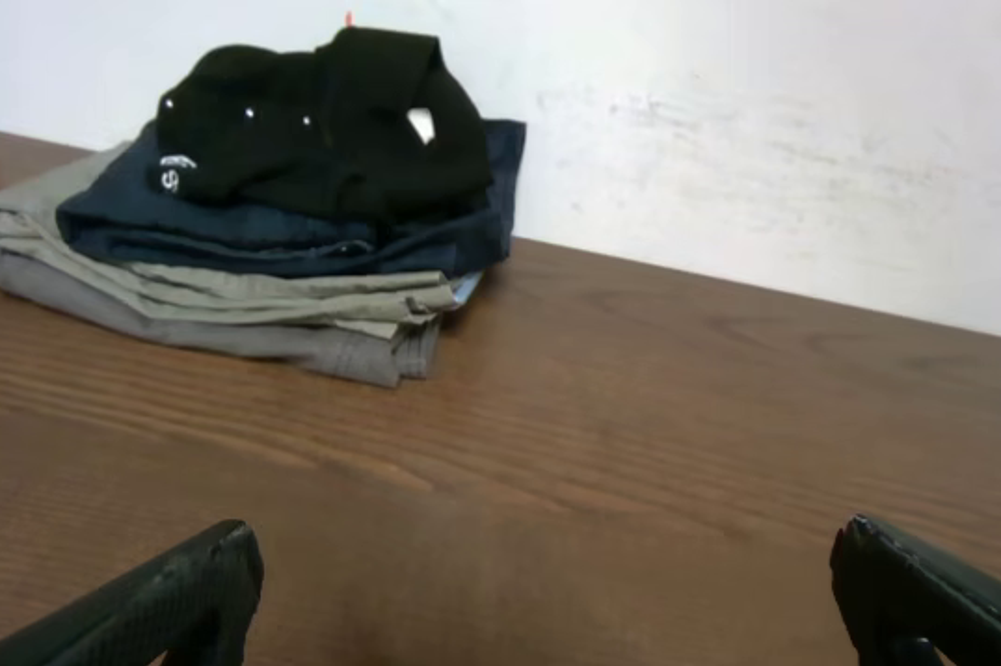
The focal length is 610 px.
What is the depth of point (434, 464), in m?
0.329
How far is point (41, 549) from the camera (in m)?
0.244
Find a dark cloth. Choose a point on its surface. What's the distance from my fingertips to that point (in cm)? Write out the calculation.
Where the fingertips would meet: at (544, 549), depth: about 9.5 cm
Dark cloth: at (287, 127), depth: about 40.1 cm
Ahead = object depth - fingertip depth = 40.1 - 9.5 = 30.6 cm
Right of the fingertips: about -17.4 cm
Down from the fingertips: about -17.3 cm
Straight-line distance = sqrt(ahead^2 + right^2 + down^2) = sqrt(30.6^2 + (-17.4)^2 + (-17.3)^2) = 39.2 cm
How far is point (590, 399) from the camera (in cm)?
40.6
